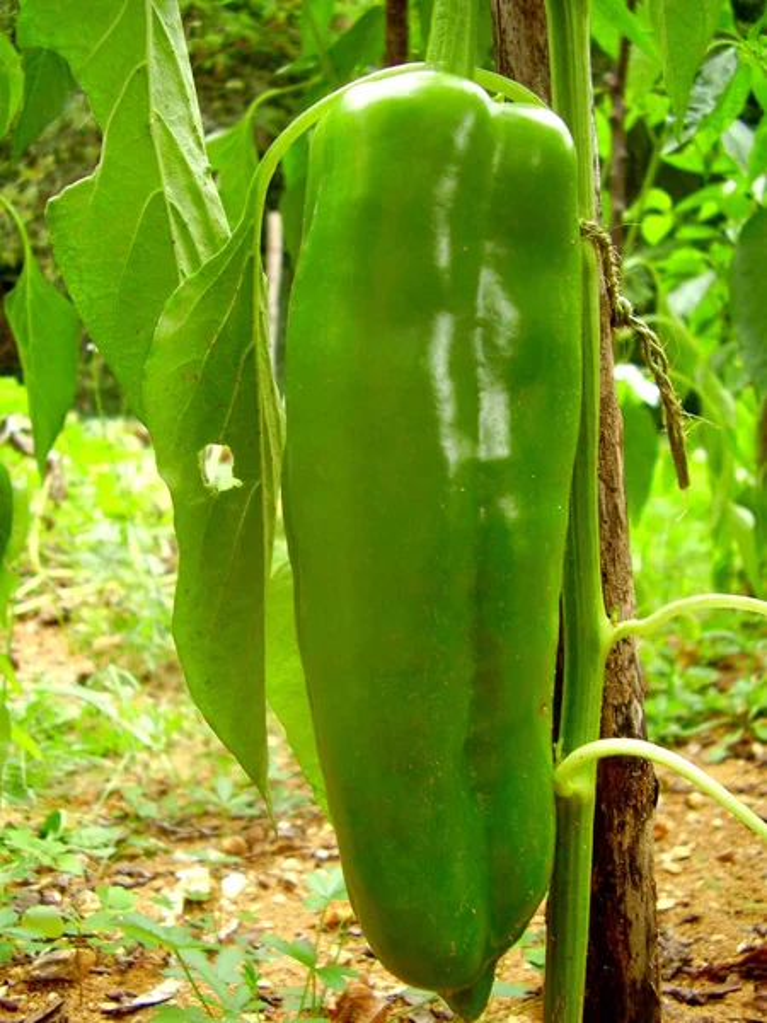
* **width (the green pepper at (x=435, y=507)) (inches):** 1.8
* **physical length of the leaf with hole at (x=215, y=519) (inches):** 4.3
* **max dimension of the green pepper at (x=435, y=507) (inches):** 6.2
